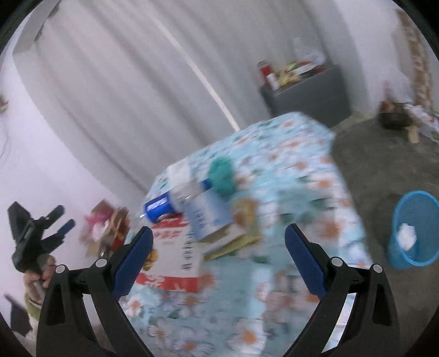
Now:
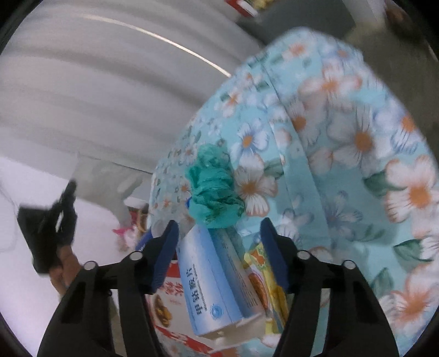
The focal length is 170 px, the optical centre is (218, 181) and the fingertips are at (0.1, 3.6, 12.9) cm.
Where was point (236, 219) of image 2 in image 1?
[232, 189]
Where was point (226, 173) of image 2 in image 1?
[231, 170]
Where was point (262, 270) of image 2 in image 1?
[244, 208]
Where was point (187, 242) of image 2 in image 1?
[198, 199]
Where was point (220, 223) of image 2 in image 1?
[224, 187]
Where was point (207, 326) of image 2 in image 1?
[207, 232]
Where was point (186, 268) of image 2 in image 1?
[195, 210]
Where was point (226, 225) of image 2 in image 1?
[226, 190]
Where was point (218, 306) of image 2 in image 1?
[218, 219]
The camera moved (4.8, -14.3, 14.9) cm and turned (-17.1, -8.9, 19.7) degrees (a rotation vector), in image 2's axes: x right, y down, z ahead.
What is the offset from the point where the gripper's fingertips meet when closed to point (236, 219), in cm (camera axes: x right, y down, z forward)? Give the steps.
In image 1: (232, 189)
Lens distortion: small
With the camera's turn undone = (232, 189) rotated by (17.1, 8.9, -19.7) degrees = (253, 127)
Parallax in y = 127 - 219 = -92 px
Pixels from centre = 127 - 181 = -54 px
Depth = (focal length * move down - pixels from centre * move ahead) / parallax = (170 * (-14.3) - (-54) * 14.9) / (-92) = (-2431 - (-804.6)) / (-92) = -1626.4 / (-92) = 17.7 cm
Right of the camera ≈ 2.0 cm
Down from the camera ≈ 4.0 cm
Offset = (right, down, depth) - fingertips = (2.0, 4.0, 17.7) - (0.1, 3.6, 12.9) = (1.9, 0.4, 4.8) cm
Would closing now pinch that exact spot? no
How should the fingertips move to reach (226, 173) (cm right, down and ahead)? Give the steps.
In image 1: (231, 170)
Lens distortion: small
With the camera's turn undone = (231, 170) rotated by (17.1, 8.9, -19.7) degrees = (245, 107)
Parallax in y = 107 - 173 = -66 px
Pixels from centre = 107 - 181 = -74 px
Depth = (focal length * move down - pixels from centre * move ahead) / parallax = (170 * (-14.3) - (-74) * 14.9) / (-66) = (-2431 - (-1102.6)) / (-66) = -1328.4 / (-66) = 20.1 cm
Right of the camera = (x - centre x) * depth / focal length = (226 - 218) * 20.1 / 170 = 0.9 cm
Down from the camera = (y - centre y) * depth / focal length = (173 - 181) * 20.1 / 170 = -0.9 cm
Offset = (right, down, depth) - fingertips = (0.9, -0.9, 20.1) - (0.1, 3.6, 12.9) = (0.8, -4.5, 7.2) cm
Would closing now pinch that exact spot? no
